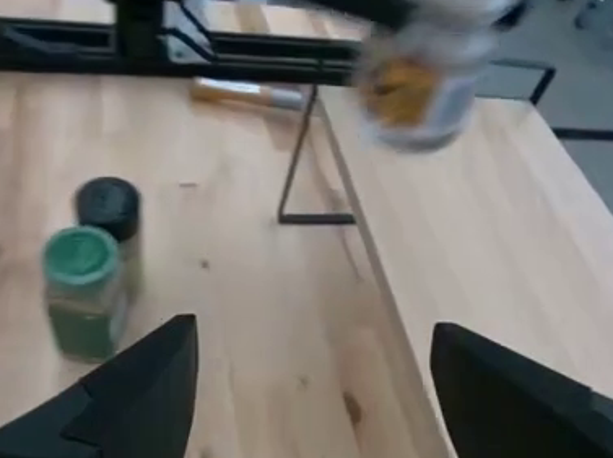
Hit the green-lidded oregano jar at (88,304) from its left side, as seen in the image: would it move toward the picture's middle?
Yes
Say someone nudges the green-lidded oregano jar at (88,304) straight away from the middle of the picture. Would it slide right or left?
Left
